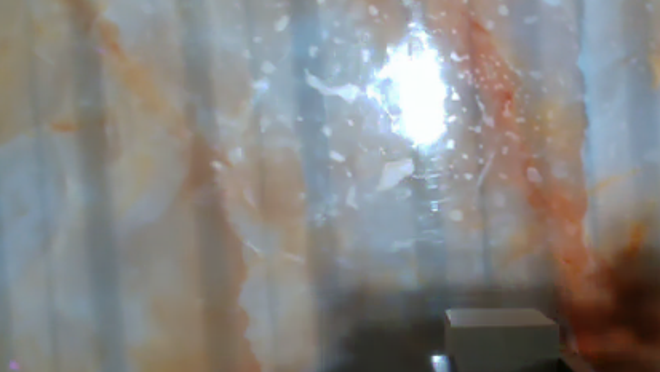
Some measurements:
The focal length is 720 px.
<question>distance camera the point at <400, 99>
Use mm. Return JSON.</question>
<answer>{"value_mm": 298}</answer>
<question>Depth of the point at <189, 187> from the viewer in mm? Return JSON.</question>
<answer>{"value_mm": 303}</answer>
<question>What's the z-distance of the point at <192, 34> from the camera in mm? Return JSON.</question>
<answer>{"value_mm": 304}</answer>
